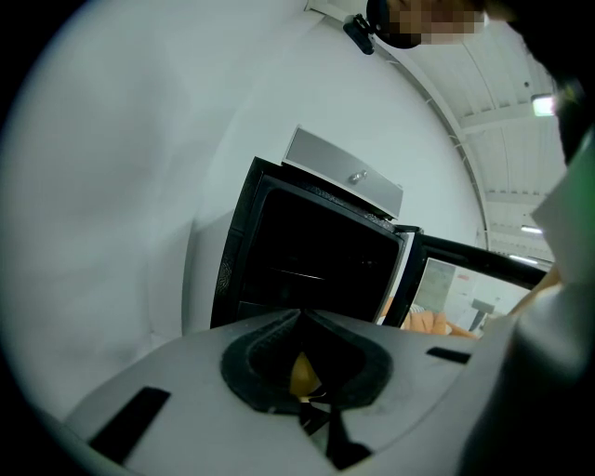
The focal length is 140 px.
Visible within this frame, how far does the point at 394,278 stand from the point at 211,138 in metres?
0.647

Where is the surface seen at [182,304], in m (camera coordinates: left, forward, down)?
(0.418, 0.394, 0.241)

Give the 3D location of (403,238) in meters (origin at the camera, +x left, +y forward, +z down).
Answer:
(-0.237, 0.275, 0.001)

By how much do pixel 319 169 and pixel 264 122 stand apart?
42.2 centimetres

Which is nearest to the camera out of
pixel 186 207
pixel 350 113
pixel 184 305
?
pixel 186 207

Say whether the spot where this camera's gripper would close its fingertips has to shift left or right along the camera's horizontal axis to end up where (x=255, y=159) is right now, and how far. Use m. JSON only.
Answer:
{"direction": "left", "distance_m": 0.064}

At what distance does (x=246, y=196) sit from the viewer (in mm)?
166

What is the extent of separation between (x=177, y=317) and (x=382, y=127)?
125.6 cm

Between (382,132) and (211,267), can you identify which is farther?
(382,132)

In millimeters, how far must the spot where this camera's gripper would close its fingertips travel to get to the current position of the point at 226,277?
117

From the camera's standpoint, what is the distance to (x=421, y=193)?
0.713 metres

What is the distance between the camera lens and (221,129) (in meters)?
0.353

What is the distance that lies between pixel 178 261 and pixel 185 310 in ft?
0.668

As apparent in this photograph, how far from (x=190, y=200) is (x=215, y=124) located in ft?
0.866

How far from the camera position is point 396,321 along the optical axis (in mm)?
229

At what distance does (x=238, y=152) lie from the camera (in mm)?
402

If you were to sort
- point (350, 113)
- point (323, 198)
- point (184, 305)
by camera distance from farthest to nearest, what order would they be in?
point (350, 113)
point (184, 305)
point (323, 198)

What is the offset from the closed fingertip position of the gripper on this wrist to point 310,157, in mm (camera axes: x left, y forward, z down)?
(-8, 67, -164)

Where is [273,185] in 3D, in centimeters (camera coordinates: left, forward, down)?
(3.2, 17.5, -6.9)

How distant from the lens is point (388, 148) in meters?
0.587

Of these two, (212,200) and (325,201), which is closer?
(325,201)

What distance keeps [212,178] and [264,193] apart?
1.132ft

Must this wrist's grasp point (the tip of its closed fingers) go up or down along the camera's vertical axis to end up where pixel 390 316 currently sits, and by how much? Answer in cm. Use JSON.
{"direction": "down", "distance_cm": 11.1}

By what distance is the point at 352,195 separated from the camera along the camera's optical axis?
0.670ft

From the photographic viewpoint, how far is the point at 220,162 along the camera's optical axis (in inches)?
15.32

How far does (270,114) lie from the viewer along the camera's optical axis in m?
0.412

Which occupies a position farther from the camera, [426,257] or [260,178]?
[426,257]
